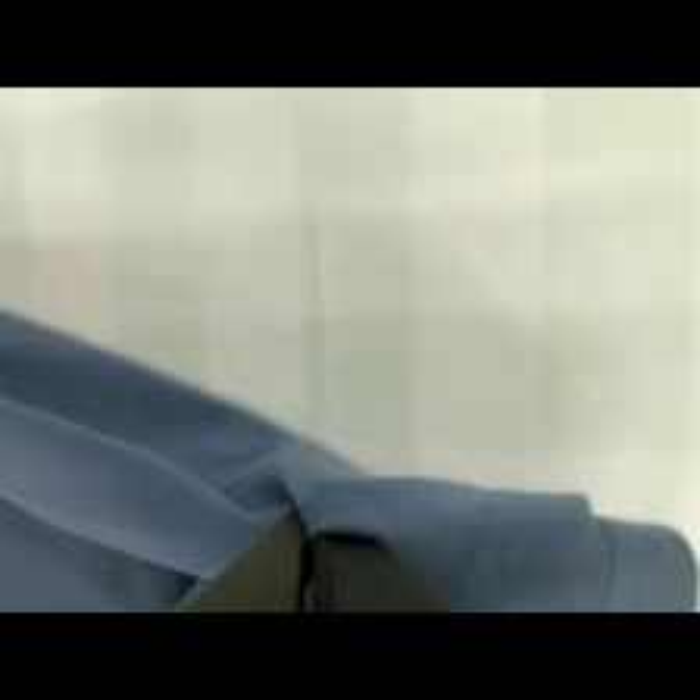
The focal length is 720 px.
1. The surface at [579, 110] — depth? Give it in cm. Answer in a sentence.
The surface at [579, 110] lies at roughly 20.3 cm from the camera.
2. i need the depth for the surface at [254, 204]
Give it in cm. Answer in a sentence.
From the viewpoint of this photo, the surface at [254, 204] is 24.8 cm away.
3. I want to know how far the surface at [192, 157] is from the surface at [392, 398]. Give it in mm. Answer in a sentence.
As the crow flies, the surface at [192, 157] to the surface at [392, 398] is 112 mm.
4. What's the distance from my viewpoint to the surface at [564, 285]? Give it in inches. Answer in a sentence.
Along the camera's viewing axis, the surface at [564, 285] is 8.2 in out.
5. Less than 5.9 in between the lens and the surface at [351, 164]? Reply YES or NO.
NO.
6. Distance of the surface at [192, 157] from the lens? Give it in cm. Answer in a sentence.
In this image, the depth of the surface at [192, 157] is roughly 25.6 cm.
